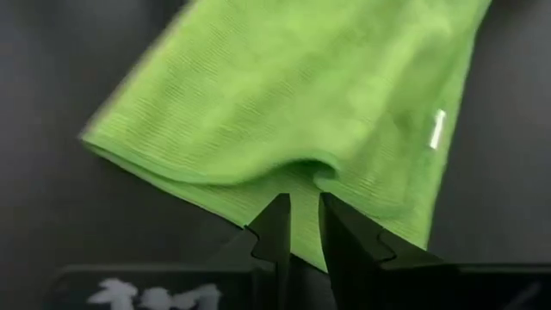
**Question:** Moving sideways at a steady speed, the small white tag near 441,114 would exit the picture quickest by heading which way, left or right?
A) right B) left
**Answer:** A) right

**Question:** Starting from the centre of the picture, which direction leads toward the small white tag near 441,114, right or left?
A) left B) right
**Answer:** B) right

